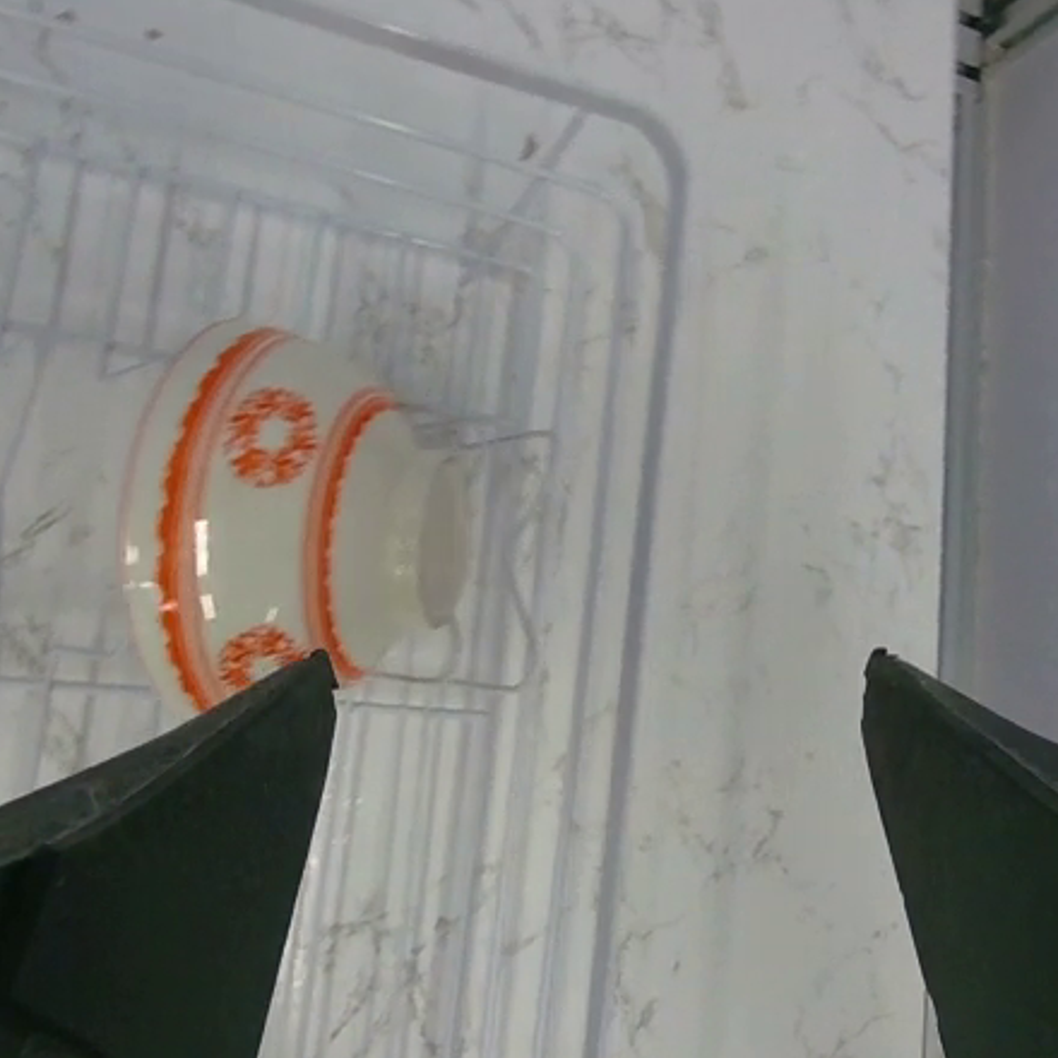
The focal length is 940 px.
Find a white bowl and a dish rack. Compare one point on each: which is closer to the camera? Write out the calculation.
White bowl: pixel (292, 527), depth ≈ 22.3 cm
Dish rack: pixel (99, 162), depth ≈ 32.4 cm
Depths: 22.3 < 32.4
Closer to the camera: white bowl
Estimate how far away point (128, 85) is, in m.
0.329
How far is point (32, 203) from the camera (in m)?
0.315
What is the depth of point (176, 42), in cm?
33.6
